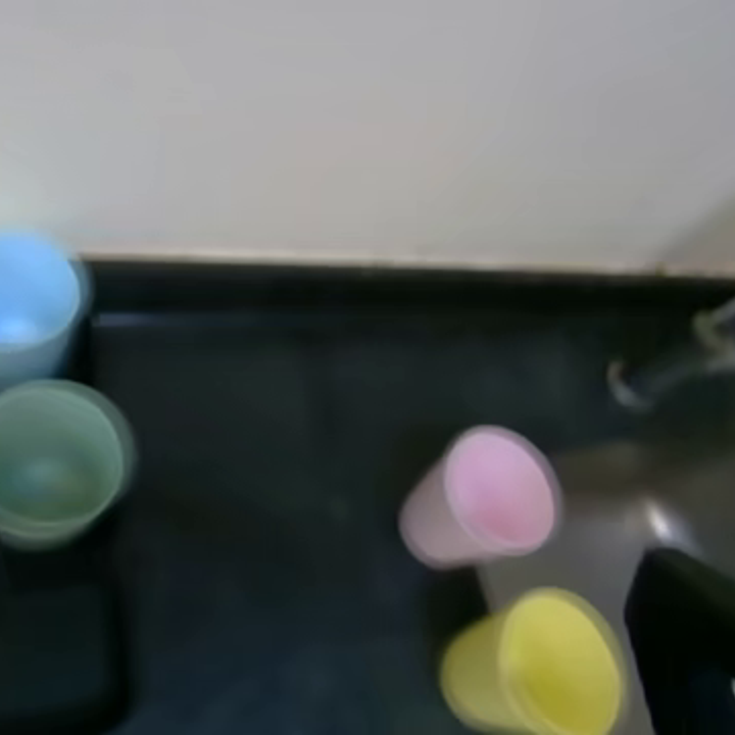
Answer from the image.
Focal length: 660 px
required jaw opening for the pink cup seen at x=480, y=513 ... 0.075 meters
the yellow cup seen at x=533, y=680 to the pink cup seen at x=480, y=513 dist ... 0.100 meters
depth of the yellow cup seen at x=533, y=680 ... 0.385 meters
